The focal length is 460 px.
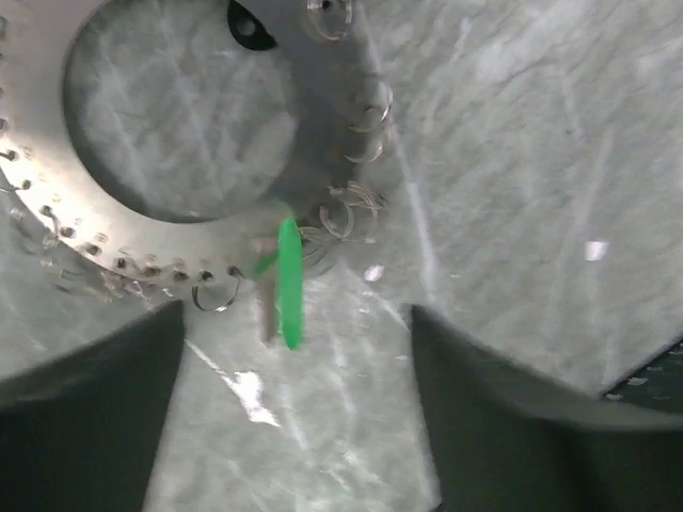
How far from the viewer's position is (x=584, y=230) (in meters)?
0.22

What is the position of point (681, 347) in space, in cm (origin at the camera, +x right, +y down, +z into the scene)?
(17.6, 4.7, 24.7)

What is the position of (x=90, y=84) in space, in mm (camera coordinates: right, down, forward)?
(-95, -65, 169)

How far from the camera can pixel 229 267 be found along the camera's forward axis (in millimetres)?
198

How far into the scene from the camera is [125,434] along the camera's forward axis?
9.9 centimetres

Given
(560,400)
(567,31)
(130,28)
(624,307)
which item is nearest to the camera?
(560,400)

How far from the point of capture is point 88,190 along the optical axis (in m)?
0.18

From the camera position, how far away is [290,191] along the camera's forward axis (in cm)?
19.2

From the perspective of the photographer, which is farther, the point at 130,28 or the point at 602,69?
the point at 602,69

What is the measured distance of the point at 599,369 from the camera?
0.24m

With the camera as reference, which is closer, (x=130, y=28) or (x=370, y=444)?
(x=130, y=28)

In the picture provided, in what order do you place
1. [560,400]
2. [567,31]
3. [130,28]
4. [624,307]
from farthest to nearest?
[624,307], [567,31], [130,28], [560,400]

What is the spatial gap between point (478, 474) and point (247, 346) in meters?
0.14

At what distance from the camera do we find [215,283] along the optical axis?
7.81 inches

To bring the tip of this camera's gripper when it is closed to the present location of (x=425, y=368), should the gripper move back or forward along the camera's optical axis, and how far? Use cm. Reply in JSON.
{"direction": "back", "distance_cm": 2.1}

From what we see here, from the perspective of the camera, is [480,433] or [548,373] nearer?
[480,433]

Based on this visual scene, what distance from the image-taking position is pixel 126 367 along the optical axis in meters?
0.10

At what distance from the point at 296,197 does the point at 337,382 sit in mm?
92

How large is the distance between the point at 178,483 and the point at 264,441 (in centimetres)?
4.9

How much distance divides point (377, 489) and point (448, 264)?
0.421 feet

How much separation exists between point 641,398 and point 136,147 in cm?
27.9

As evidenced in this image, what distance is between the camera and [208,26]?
0.17 metres

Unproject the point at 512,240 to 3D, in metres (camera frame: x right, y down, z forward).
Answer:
(0.078, -0.007, 0.215)

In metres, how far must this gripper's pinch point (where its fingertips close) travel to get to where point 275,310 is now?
0.06

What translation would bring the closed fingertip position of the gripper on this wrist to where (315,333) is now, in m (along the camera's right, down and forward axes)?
(0.003, 0.017, 0.064)

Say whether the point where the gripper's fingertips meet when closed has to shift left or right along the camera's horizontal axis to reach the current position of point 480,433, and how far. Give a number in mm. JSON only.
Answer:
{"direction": "right", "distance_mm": 40}

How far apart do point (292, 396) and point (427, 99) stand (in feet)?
0.48
